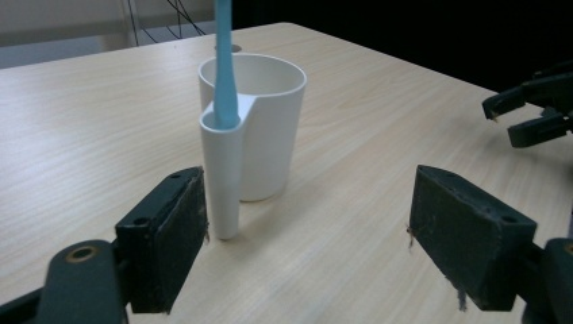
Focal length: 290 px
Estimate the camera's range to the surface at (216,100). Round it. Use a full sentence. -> The z-distance from the camera to the surface at (216,100) is 14 cm.
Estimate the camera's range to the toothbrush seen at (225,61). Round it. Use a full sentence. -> The z-distance from the camera to the toothbrush seen at (225,61) is 12 cm.
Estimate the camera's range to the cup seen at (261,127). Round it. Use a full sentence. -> The z-distance from the camera to the cup seen at (261,127) is 19 cm.
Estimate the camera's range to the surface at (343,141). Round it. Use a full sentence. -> The z-distance from the camera to the surface at (343,141) is 33 cm.
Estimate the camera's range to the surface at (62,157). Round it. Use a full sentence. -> The z-distance from the camera to the surface at (62,157) is 26 cm.
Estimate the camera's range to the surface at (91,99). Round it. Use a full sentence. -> The z-distance from the camera to the surface at (91,99) is 34 cm.
